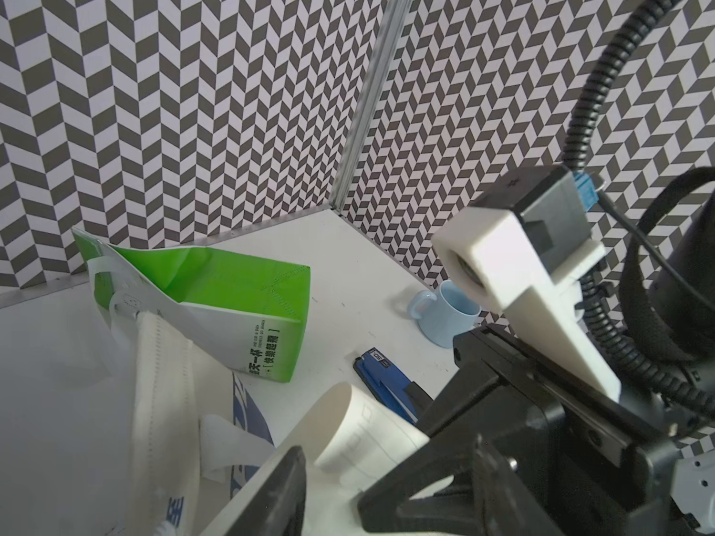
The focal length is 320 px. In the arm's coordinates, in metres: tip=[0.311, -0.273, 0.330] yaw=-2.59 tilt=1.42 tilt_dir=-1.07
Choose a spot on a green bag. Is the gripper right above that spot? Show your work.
Green bag: pixel (234, 299)
Going straight down, the gripper lands: below the picture
Error right in the picture ~ -0.102 m
Error up in the picture ~ 0.235 m
Picture right, in the arm's axes = (cos(yaw), sin(yaw)) = (cos(-2.59), sin(-2.59)) = (-0.852, -0.524)
Picture up, in the arm's axes = (-sin(yaw), cos(yaw)) = (0.524, -0.852)
Move = error right * picture right + error up * picture up = -0.102 * (-0.852, -0.524) + 0.235 * (0.524, -0.852) = (0.210, -0.147) m
New position = tip + move = (0.311, -0.273) + (0.210, -0.147) = (0.521, -0.420) m
Distance to move = sqrt(0.210**2 + (-0.147)**2) = 0.256 m
Lined up (within 0.02 m)? 0.256 >= 0.02, so no
